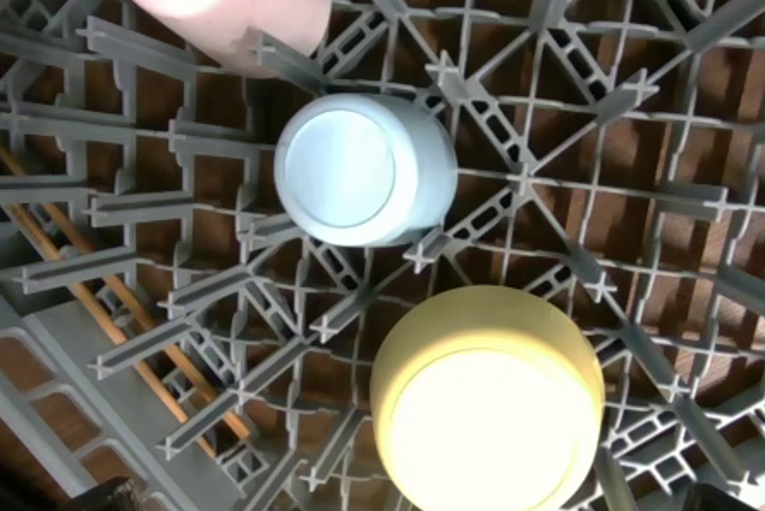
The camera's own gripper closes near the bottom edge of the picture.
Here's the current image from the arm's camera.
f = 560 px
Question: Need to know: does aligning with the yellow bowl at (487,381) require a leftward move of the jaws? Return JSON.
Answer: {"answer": false}

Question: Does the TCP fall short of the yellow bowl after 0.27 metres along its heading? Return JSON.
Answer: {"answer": false}

